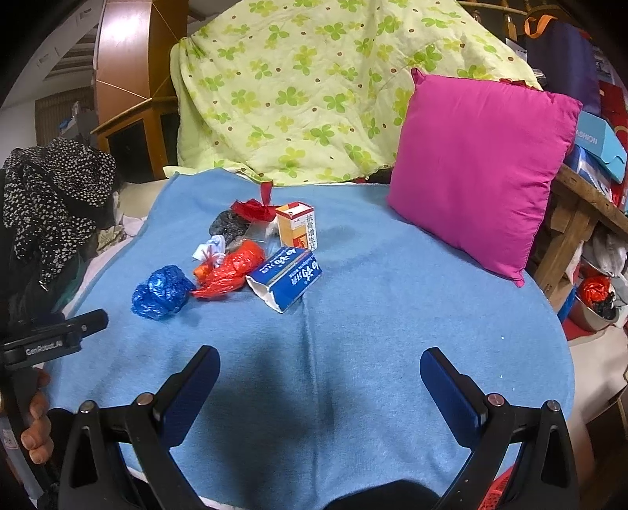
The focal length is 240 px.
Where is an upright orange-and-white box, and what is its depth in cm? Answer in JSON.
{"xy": [298, 231], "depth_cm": 38.3}
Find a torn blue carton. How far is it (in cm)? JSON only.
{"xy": [286, 281], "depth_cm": 31.1}
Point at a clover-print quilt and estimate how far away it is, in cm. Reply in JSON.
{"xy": [314, 90], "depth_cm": 78.7}
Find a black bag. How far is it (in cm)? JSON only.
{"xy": [230, 227], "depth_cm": 43.4}
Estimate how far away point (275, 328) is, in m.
0.29
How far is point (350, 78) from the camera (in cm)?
73.8
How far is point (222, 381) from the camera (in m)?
0.24
